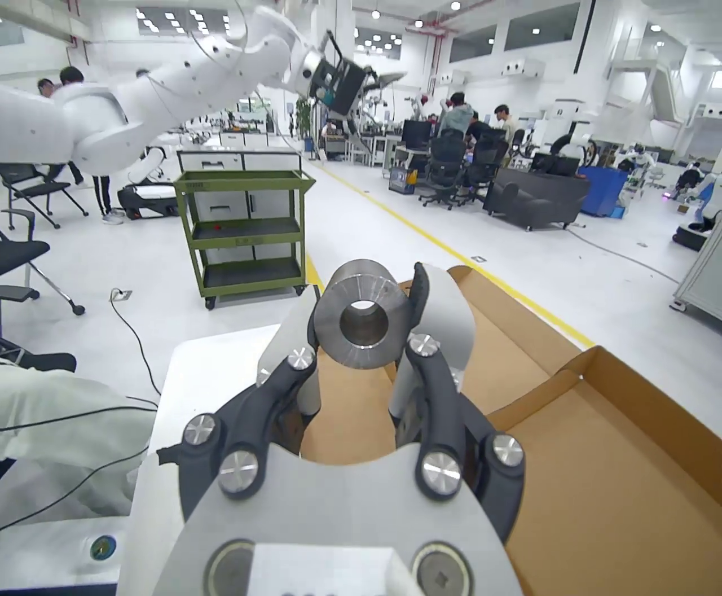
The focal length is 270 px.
When you look at this picture and think about how far things are from the camera, which would you say is nearer, the spot at (471,86) or the spot at (598,65)?

the spot at (598,65)

How far does the camera sit from the spot at (352,171)? (Unit: feet)

approx. 18.7ft

The spot at (473,304) and the spot at (352,171): distance? (Unit: feet)

approx. 18.7ft

Where along the depth axis is the spot at (520,148), counting from the camera? (Unit: feet)

approx. 11.8ft

I want to know how far the spot at (473,304) is from the camera. (Unit: feet)

approx. 1.9ft

